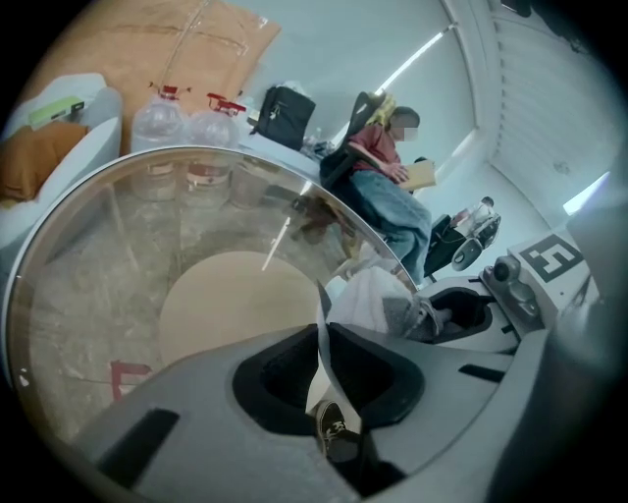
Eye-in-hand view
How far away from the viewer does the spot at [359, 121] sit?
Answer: 85.5 centimetres or so.
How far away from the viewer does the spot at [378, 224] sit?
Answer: 87.4 centimetres or so.
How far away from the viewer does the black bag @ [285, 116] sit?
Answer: 84.6 centimetres or so.
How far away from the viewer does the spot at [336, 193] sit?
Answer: 91.1 centimetres or so.
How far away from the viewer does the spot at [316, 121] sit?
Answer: 104.4 centimetres or so.
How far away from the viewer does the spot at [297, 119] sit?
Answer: 91.2 centimetres or so.
